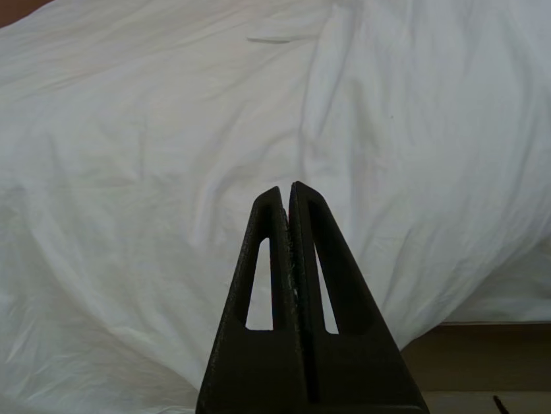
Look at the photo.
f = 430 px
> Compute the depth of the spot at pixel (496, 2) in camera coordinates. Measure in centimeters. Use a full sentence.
The camera is separated from the spot at pixel (496, 2) by 44.7 cm.
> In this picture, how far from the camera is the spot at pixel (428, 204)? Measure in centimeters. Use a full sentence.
The spot at pixel (428, 204) has a depth from the camera of 39.5 cm.
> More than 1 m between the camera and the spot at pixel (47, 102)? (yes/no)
No
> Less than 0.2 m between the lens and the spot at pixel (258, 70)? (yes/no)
No
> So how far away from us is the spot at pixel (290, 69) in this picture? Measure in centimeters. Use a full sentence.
The spot at pixel (290, 69) lies at roughly 51.9 cm from the camera.
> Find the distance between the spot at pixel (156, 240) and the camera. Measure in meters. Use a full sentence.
The estimated depth of the spot at pixel (156, 240) from the camera is 0.454 m.
